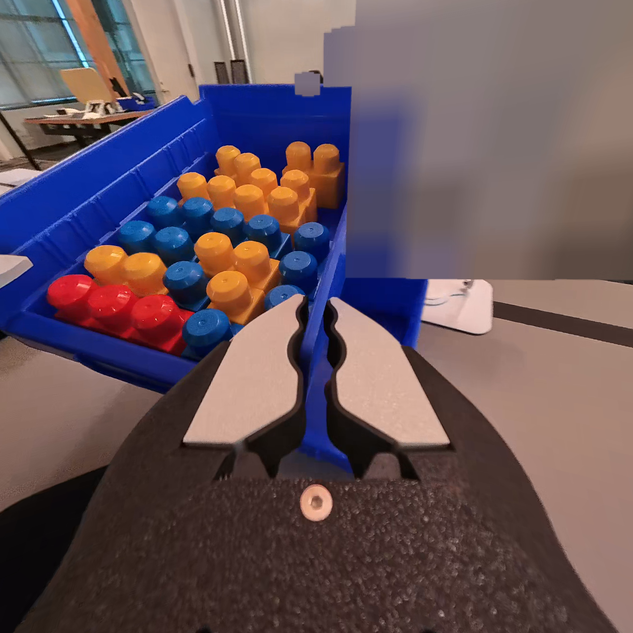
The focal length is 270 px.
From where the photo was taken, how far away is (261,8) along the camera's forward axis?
371.0 centimetres

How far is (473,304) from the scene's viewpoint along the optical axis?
0.485m

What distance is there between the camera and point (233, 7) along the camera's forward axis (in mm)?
3752

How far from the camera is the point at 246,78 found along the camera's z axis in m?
4.086

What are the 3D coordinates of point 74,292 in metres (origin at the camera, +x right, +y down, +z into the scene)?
(-0.158, -0.016, 0.173)

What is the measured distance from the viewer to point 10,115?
13.838 ft

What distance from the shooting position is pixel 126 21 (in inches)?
165.20

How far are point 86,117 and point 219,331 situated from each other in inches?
135.70

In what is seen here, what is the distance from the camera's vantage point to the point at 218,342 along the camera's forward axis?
0.153 metres

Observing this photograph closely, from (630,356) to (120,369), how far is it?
0.620 metres

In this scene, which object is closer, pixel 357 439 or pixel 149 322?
pixel 357 439

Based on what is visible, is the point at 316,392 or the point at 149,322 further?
the point at 316,392

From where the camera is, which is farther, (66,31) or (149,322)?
(66,31)

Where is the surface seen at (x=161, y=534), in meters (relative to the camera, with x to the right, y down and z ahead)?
(-0.027, 0.037, 0.045)

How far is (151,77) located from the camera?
175.51 inches

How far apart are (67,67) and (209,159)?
729.1cm

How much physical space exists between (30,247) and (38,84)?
7.259m

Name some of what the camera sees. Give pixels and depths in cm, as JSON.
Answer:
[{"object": "work table", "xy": [513, 394], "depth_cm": 35.8}]
